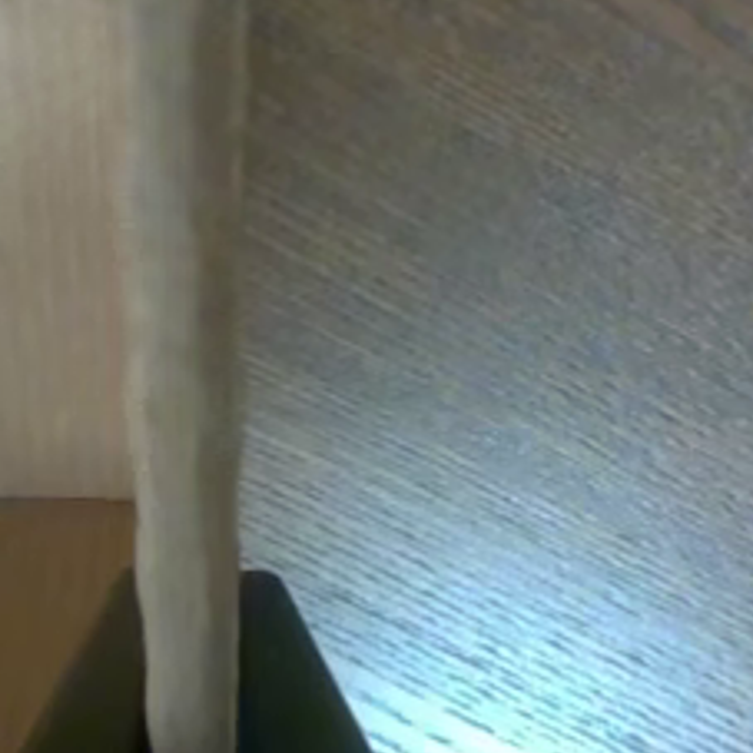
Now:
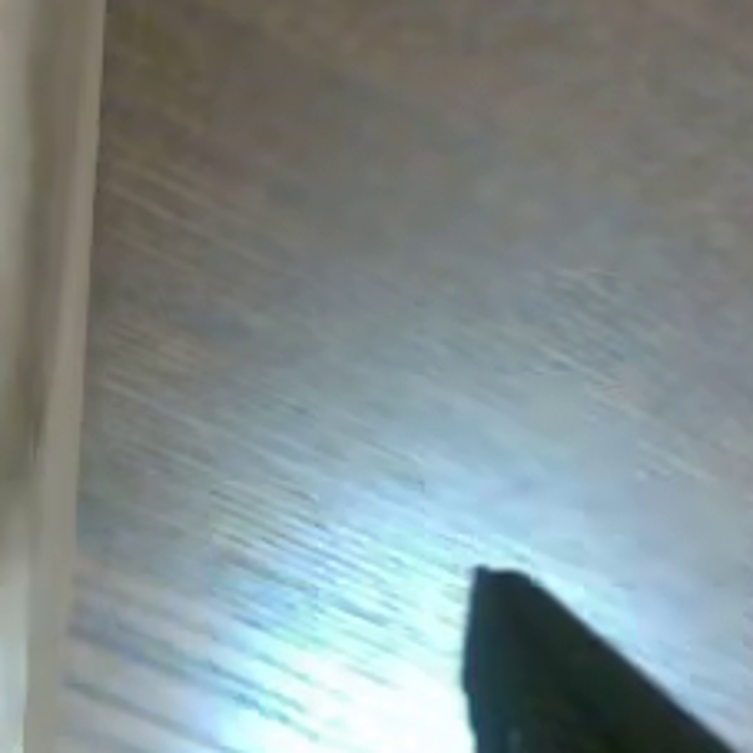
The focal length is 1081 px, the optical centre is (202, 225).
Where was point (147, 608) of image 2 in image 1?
hidden
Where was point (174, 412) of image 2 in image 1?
[290, 447]
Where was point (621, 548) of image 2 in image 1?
[726, 604]
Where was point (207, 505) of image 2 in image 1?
[317, 540]
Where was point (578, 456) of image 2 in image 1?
[685, 508]
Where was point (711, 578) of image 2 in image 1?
out of view
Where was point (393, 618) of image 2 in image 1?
[494, 662]
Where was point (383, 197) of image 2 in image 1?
[502, 245]
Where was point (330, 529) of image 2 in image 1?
[436, 569]
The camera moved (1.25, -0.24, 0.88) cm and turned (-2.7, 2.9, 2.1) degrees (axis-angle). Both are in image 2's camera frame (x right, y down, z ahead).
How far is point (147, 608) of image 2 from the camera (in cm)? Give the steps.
In image 1: hidden, so can't triangulate
Depth by eye ≈ 20.2 cm
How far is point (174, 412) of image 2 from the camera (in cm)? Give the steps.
In image 1: (290, 447)
Lens distortion: small
Without the rotation = (290, 447) rotated by (2.7, -2.9, -2.1) degrees = (242, 391)
Shift in x = 242 − 174 = 68 px
Pixels from centre = 242 − 202 = 40 px
Depth = (focal length × move right − pixels from centre × move ahead) / shift = (1081 × 1.25 − 40 × 0.88) / 68 = (1351.25 − 35.2) / 68 = 1316.05 / 68 = 19.4 cm
